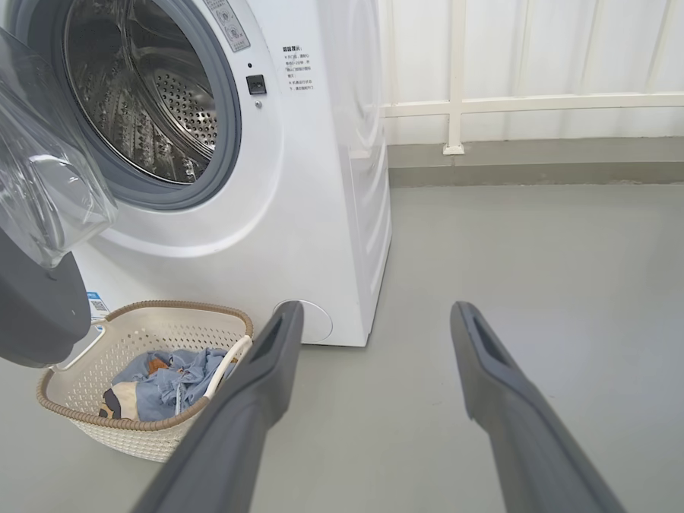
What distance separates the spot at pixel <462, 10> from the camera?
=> 41.5 inches
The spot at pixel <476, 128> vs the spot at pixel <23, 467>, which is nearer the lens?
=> the spot at pixel <23, 467>
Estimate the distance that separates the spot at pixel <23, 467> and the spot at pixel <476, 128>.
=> 57.5 inches
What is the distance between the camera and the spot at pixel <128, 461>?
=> 22.5 inches
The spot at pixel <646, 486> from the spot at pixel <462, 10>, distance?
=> 46.1 inches
